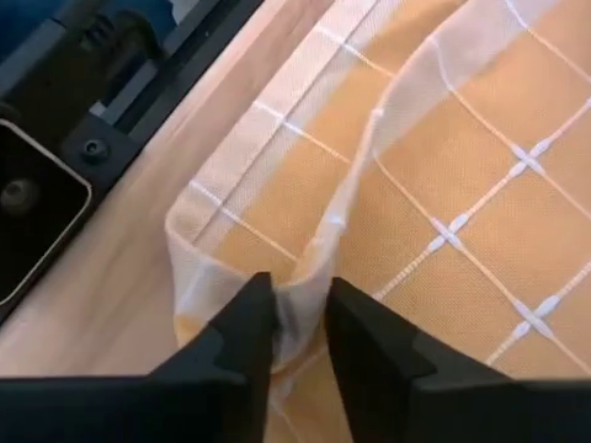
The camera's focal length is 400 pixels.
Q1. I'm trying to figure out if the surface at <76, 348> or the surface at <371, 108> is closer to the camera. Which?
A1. The surface at <76, 348> is closest.

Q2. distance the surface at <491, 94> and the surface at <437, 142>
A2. Best guess: 2.4 cm.

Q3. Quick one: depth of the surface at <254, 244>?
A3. 11.7 cm, roughly.

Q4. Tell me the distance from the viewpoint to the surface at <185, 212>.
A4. About 11.9 cm from the camera.

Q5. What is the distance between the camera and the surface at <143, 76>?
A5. Roughly 13.1 cm.

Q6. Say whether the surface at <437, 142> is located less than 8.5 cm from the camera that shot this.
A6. no

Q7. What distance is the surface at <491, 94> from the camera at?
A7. I'd say 13.0 cm.

